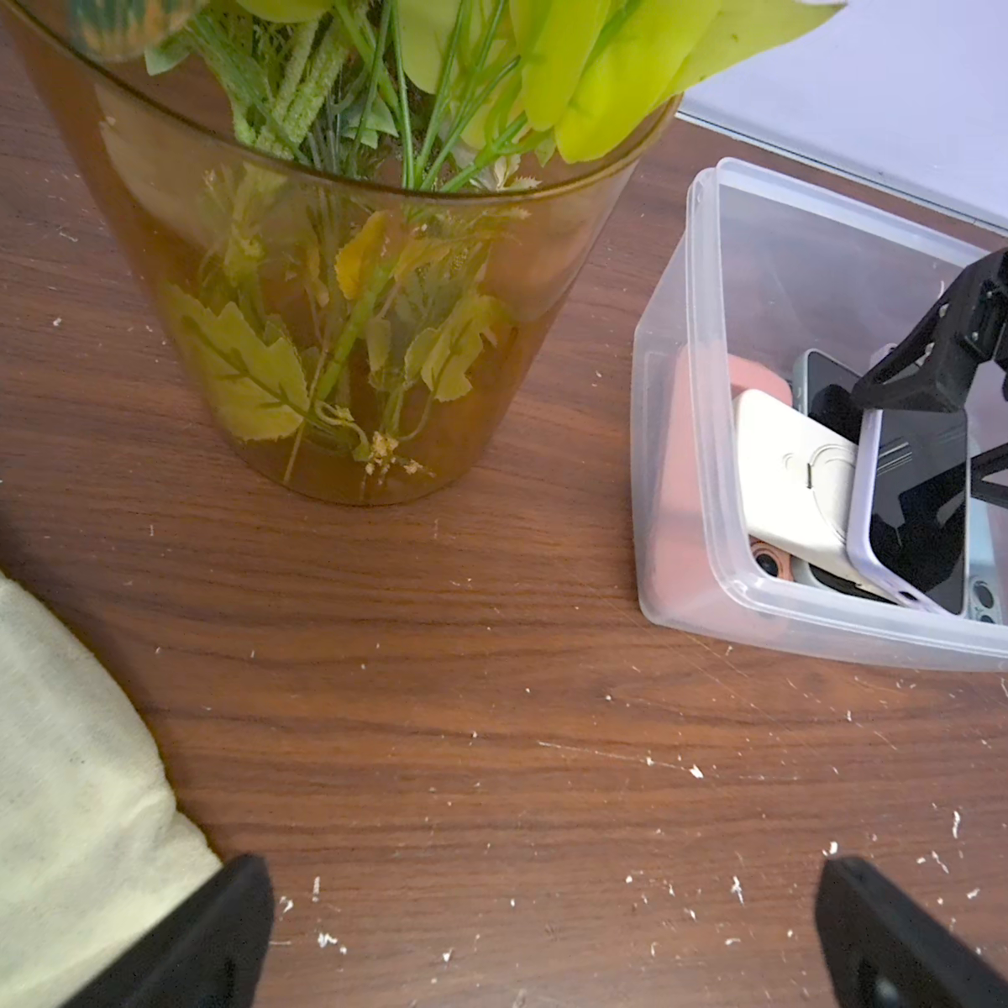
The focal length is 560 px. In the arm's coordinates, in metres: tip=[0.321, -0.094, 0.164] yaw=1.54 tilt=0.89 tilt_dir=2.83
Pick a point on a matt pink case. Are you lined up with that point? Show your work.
Matt pink case: at (760, 379)
Where the gripper would land if it went straight down: (414, 810)
Gap right in the image: about 0.179 m
Gap up in the image: about 0.211 m
Image right, in the arm's axes = (cos(yaw), sin(yaw)) = (cos(1.54), sin(1.54)) = (0.031, 1.000)
Image up, in the arm's axes = (-sin(yaw), cos(yaw)) = (-1.000, 0.031)
Move = gap right * image right + gap up * image up = 0.179 * (0.031, 1.000) + 0.211 * (-1.000, 0.031) = (-0.205, 0.186) m
Target = tip + move = (0.321, -0.094) + (-0.205, 0.186) = (0.116, 0.092) m
Distance to move = sqrt((-0.205)^2 + 0.186^2) = 0.277 m
Lined up (within 0.02 m)? 0.277 >= 0.02, so no
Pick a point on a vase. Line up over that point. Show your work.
Vase: at (342, 307)
Where the gripper would land if it went straight down: (414, 810)
Gap right in the image: about -0.043 m
Gap up in the image: about 0.111 m
Image right, in the arm's axes = (cos(yaw), sin(yaw)) = (cos(1.54), sin(1.54)) = (0.031, 1.000)
Image up, in the arm's axes = (-sin(yaw), cos(yaw)) = (-1.000, 0.031)
Move = gap right * image right + gap up * image up = -0.043 * (0.031, 1.000) + 0.111 * (-1.000, 0.031) = (-0.112, -0.040) m
Target = tip + move = (0.321, -0.094) + (-0.112, -0.040) = (0.209, -0.134) m
Distance to move = sqrt((-0.112)^2 + (-0.040)^2) = 0.119 m
Already lined up (within 0.02 m)? 0.119 >= 0.02, so no
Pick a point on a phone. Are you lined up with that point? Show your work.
Phone: at (921, 516)
Where the gripper would land if it went straight down: (414, 810)
Gap right in the image: about 0.260 m
Gap up in the image: about 0.134 m
Image right, in the arm's axes = (cos(yaw), sin(yaw)) = (cos(1.54), sin(1.54)) = (0.031, 1.000)
Image up, in the arm's axes = (-sin(yaw), cos(yaw)) = (-1.000, 0.031)
Move = gap right * image right + gap up * image up = 0.260 * (0.031, 1.000) + 0.134 * (-1.000, 0.031) = (-0.126, 0.264) m
Target = tip + move = (0.321, -0.094) + (-0.126, 0.264) = (0.195, 0.170) m
Distance to move = sqrt((-0.126)^2 + 0.264^2) = 0.293 m
Lined up (within 0.02 m)? 0.293 >= 0.02, so no
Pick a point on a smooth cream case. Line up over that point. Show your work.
Smooth cream case: at (795, 481)
Where the gripper would land if it went straight down: (414, 810)
Gap right in the image: about 0.179 m
Gap up in the image: about 0.143 m
Image right, in the arm's axes = (cos(yaw), sin(yaw)) = (cos(1.54), sin(1.54)) = (0.031, 1.000)
Image up, in the arm's axes = (-sin(yaw), cos(yaw)) = (-1.000, 0.031)
Move = gap right * image right + gap up * image up = 0.179 * (0.031, 1.000) + 0.143 * (-1.000, 0.031) = (-0.137, 0.183) m
Target = tip + move = (0.321, -0.094) + (-0.137, 0.183) = (0.184, 0.089) m
Distance to move = sqrt((-0.137)^2 + 0.183^2) = 0.229 m
Already lined up (within 0.02 m)? 0.229 >= 0.02, so no
